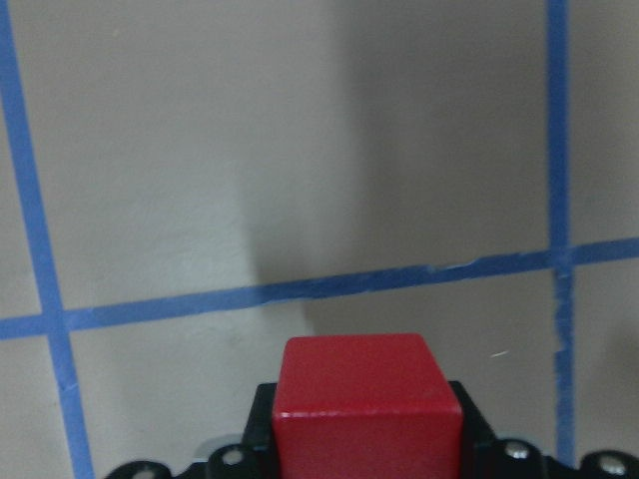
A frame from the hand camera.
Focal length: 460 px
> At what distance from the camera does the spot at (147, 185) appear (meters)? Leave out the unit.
0.21
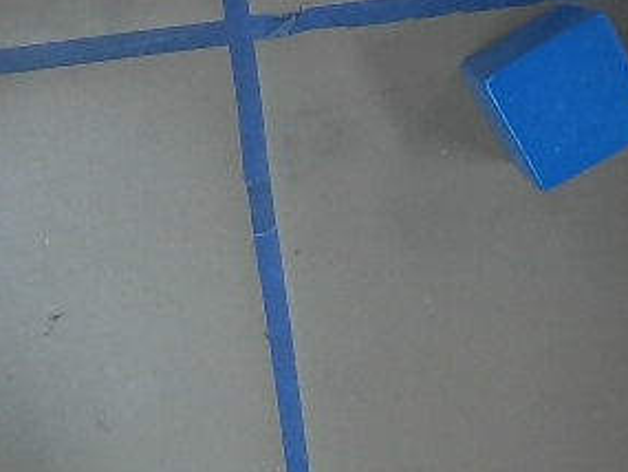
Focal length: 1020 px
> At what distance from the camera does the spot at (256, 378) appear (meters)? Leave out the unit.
0.45
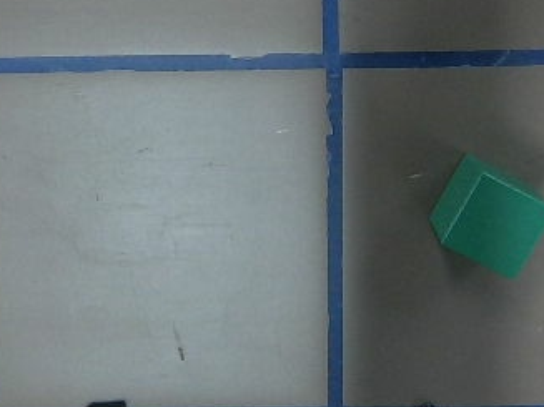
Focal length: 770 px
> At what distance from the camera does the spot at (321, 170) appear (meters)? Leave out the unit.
0.49
